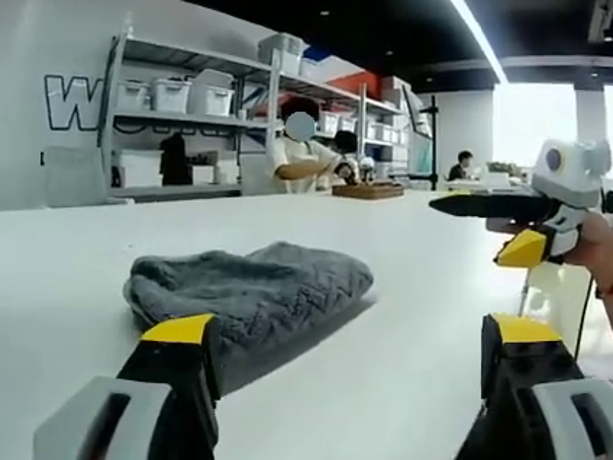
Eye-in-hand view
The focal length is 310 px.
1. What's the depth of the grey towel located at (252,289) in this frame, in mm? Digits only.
272
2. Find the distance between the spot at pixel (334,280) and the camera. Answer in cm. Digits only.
32
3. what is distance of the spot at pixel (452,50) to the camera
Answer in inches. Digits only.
148
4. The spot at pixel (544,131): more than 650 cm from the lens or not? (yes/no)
No.
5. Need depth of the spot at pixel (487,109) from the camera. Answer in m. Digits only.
4.59
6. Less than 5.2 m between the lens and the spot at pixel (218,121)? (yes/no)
Yes.
